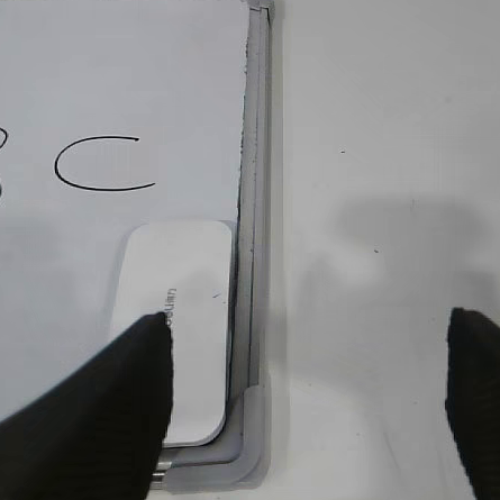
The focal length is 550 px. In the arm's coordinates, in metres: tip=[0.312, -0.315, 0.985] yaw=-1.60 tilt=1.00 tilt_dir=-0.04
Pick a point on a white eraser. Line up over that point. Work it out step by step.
White eraser: at (178, 261)
Going straight down, the gripper lands at: (292, 487)
Gap right in the picture ≈ -0.067 m
Gap up in the picture ≈ 0.114 m
Picture right, in the arm's axes = (cos(yaw), sin(yaw)) = (cos(-1.60), sin(-1.60)) = (-0.029, -1.000)
Picture up, in the arm's axes = (-sin(yaw), cos(yaw)) = (1.000, -0.029)
Move = gap right × picture right + gap up × picture up = -0.067 × (-0.029, -1.000) + 0.114 × (1.000, -0.029) = (0.116, 0.064) m
New position = tip + move = (0.312, -0.315) + (0.116, 0.064) = (0.428, -0.251) m
Length of the move = √(0.116² + 0.064²) = 0.132 m
Lined up to begin with (within 0.02 m)? 0.132 ≥ 0.02, so no
